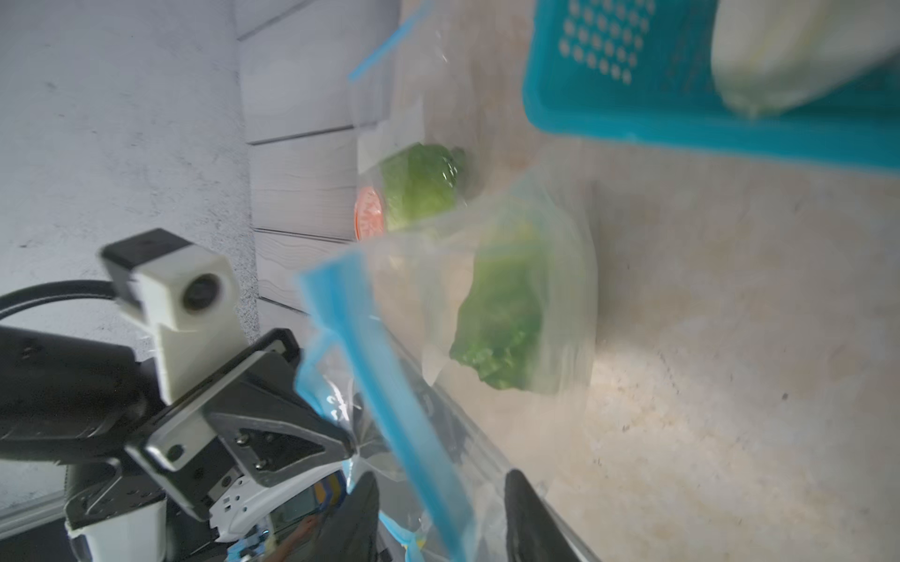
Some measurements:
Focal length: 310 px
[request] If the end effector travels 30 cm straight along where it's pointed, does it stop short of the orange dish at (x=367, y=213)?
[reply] Yep.
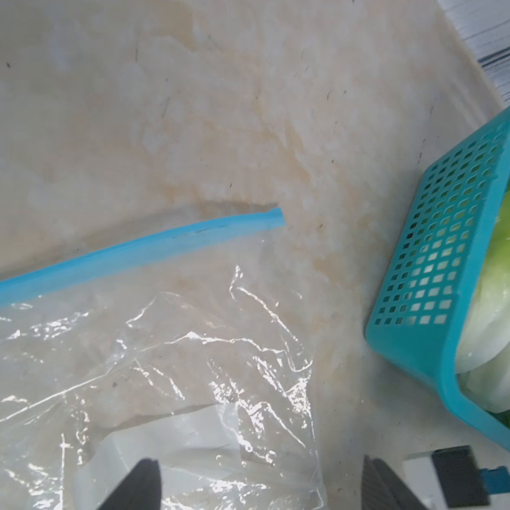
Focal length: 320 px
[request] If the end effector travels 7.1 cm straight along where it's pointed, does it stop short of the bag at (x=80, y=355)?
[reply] Yep.
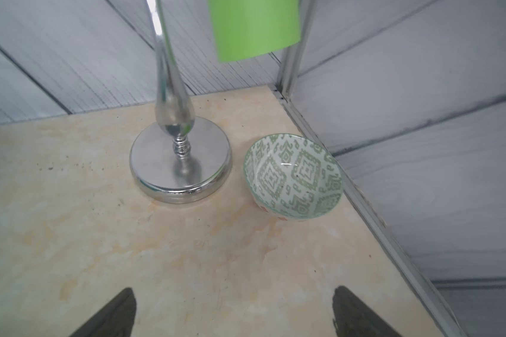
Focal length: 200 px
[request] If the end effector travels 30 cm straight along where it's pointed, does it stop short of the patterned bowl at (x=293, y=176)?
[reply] Nope.
